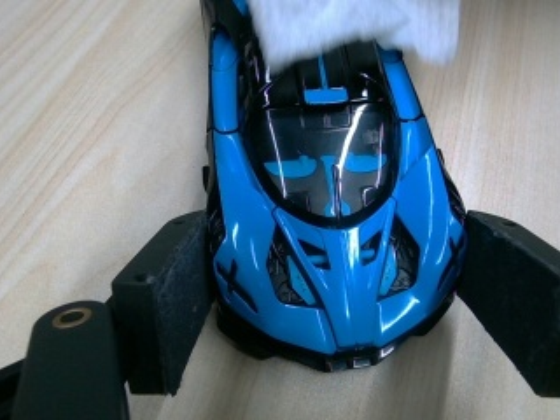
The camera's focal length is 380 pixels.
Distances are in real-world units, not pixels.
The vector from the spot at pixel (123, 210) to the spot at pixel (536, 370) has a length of 117 mm.
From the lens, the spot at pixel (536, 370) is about 67 mm away.
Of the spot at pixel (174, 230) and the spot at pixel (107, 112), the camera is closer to the spot at pixel (174, 230).
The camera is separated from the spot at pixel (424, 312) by 81 mm.
